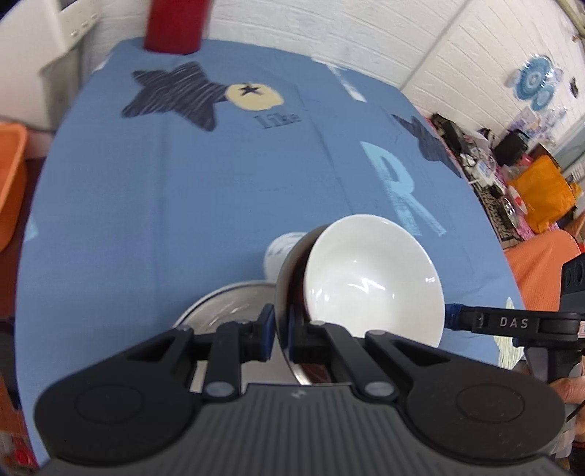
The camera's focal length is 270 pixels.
From the lens, the white plate located at (x=223, y=304) is about 21 cm away.
The z-distance from the camera to the cream circle located at (x=254, y=96) is 44 cm.
Going straight from point (x=143, y=297) to the dark striped star located at (x=175, y=95) covers 33 cm.
In the depth comparison of the blue printed tablecloth located at (x=175, y=205) and the dark striped star located at (x=175, y=95), the closer one is the blue printed tablecloth.
The camera is separated from the table located at (x=182, y=183) by 29 cm.
The range from the camera to point (x=68, y=201) is 22 cm.
Of point (x=118, y=385) and point (x=357, y=122), the camera is farther from point (x=357, y=122).
The distance from the camera to point (x=178, y=270) is 25 cm.
